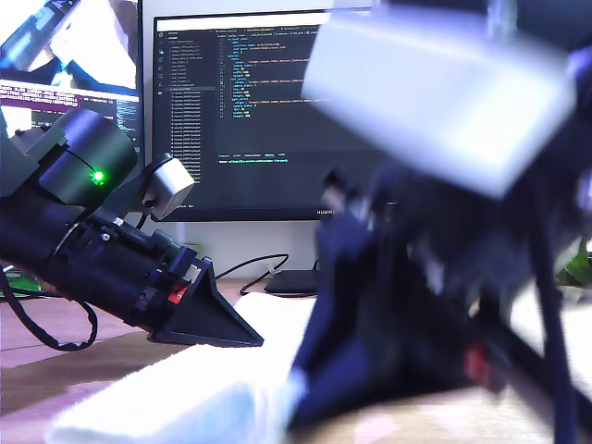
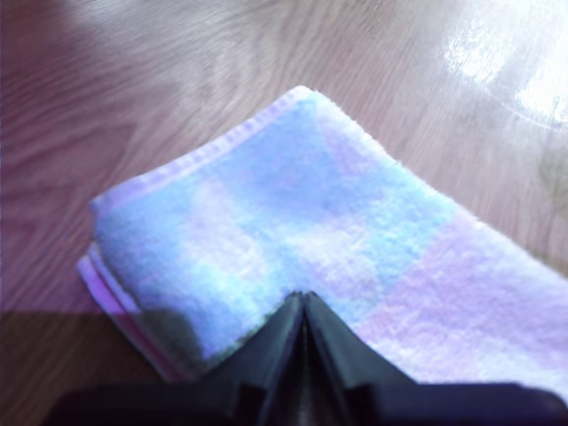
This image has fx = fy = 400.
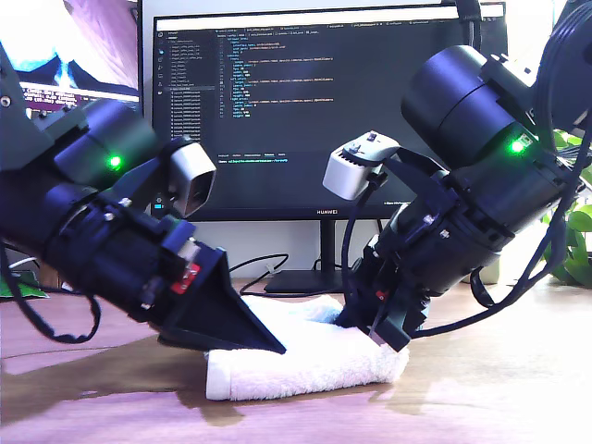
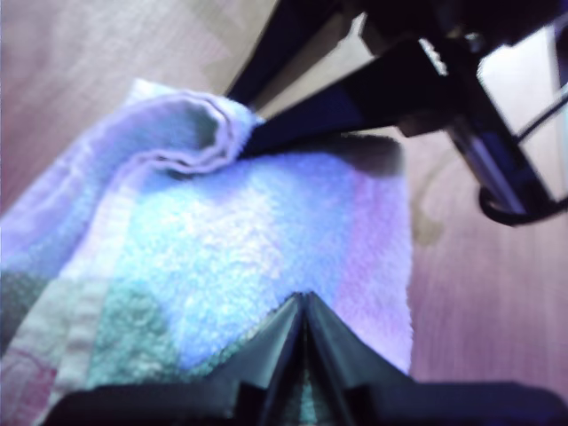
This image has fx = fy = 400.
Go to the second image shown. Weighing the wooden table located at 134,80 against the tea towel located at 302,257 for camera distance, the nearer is the tea towel.
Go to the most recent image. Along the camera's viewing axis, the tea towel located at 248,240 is 0.133 m out.
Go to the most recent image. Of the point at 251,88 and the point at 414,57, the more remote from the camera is the point at 251,88.
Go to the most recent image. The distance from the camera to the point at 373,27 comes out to 0.146 m.
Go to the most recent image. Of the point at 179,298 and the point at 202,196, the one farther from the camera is the point at 202,196.
